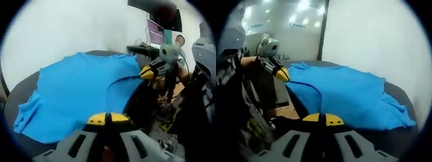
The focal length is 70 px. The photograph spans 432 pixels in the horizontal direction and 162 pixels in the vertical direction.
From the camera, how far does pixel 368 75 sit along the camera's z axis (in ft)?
1.495

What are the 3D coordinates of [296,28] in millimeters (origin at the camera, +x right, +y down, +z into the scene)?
(-389, -756, 777)

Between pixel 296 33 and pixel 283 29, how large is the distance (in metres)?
0.203

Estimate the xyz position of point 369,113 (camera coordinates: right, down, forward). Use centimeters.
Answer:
(10.4, 7.3, 12.4)

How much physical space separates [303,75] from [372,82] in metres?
0.356

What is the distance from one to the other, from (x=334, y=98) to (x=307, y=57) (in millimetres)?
1059

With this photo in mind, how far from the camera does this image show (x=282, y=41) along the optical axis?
758 mm

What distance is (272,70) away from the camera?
0.640ft

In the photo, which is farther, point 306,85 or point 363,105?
point 306,85

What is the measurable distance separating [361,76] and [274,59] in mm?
470

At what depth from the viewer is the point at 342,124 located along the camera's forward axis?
0.074 meters

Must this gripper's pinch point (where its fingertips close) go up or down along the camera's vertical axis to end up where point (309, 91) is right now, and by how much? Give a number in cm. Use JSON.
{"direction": "up", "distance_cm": 2.6}

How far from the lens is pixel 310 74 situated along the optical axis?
0.336 m

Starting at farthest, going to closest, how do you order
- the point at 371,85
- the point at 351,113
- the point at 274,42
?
the point at 371,85, the point at 274,42, the point at 351,113

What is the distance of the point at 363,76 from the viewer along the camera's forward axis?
1.352 feet

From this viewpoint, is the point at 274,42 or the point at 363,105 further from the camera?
the point at 274,42

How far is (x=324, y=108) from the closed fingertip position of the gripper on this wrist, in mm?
13

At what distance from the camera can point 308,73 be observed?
0.350 metres

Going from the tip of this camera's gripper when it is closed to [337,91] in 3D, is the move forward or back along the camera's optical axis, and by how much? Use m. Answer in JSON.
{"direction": "forward", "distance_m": 0.082}

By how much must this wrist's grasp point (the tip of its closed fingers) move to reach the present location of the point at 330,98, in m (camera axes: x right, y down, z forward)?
(0.006, -0.010, 0.042)

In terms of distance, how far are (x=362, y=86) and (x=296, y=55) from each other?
0.998m

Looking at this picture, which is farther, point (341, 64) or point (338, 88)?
point (341, 64)

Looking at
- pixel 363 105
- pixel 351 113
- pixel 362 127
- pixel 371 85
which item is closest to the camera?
pixel 362 127

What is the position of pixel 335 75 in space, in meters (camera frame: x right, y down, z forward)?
(0.064, -0.027, 0.368)

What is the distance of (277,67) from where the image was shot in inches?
8.94

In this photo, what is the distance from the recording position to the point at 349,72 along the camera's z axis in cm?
47.4

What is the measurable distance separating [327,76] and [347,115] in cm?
22.7
